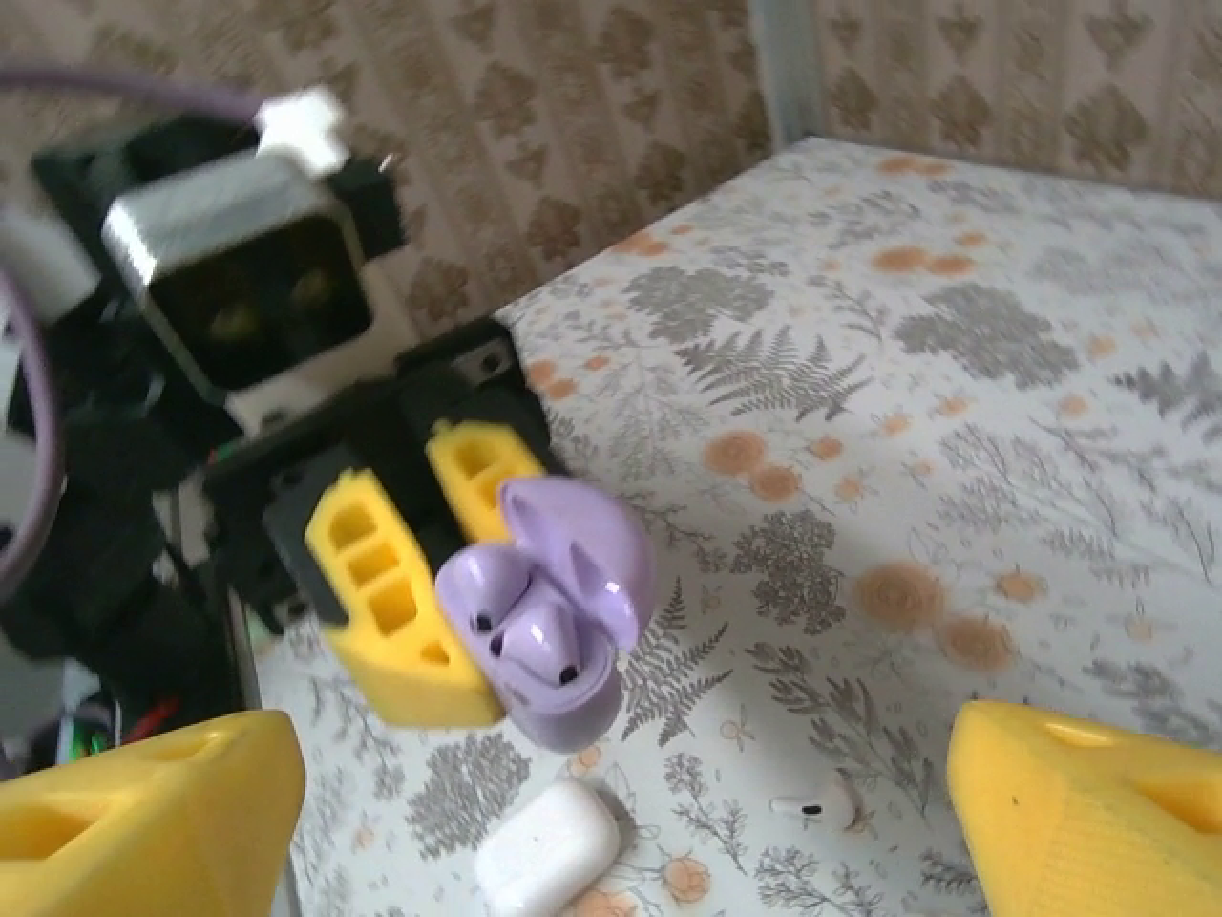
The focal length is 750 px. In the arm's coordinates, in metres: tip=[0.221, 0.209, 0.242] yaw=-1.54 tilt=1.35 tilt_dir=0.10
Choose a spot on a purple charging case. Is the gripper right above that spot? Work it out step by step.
Purple charging case: pixel (554, 612)
Where the gripper would land: below the image
Error right in the image ~ -0.019 m
Error up in the image ~ 0.042 m
Image right, in the arm's axes = (cos(yaw), sin(yaw)) = (cos(-1.54), sin(-1.54)) = (0.031, -1.000)
Image up, in the arm's axes = (-sin(yaw), cos(yaw)) = (1.000, 0.031)
Move = error right * image right + error up * image up = -0.019 * (0.031, -1.000) + 0.042 * (1.000, 0.031) = (0.041, 0.020) m
Target = tip + move = (0.221, 0.209) + (0.041, 0.020) = (0.262, 0.229) m
Distance to move = sqrt(0.041**2 + 0.020**2) = 0.046 m
Lined up (within 0.02 m)? 0.046 >= 0.02, so no
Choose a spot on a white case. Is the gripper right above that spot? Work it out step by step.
White case: pixel (548, 847)
Where the gripper would land: below the image
Error right in the image ~ -0.093 m
Error up in the image ~ 0.088 m
Image right, in the arm's axes = (cos(yaw), sin(yaw)) = (cos(-1.54), sin(-1.54)) = (0.031, -1.000)
Image up, in the arm's axes = (-sin(yaw), cos(yaw)) = (1.000, 0.031)
Move = error right * image right + error up * image up = -0.093 * (0.031, -1.000) + 0.088 * (1.000, 0.031) = (0.085, 0.096) m
Target = tip + move = (0.221, 0.209) + (0.085, 0.096) = (0.306, 0.305) m
Distance to move = sqrt(0.085**2 + 0.096**2) = 0.128 m
Lined up (within 0.02 m)? 0.128 >= 0.02, so no
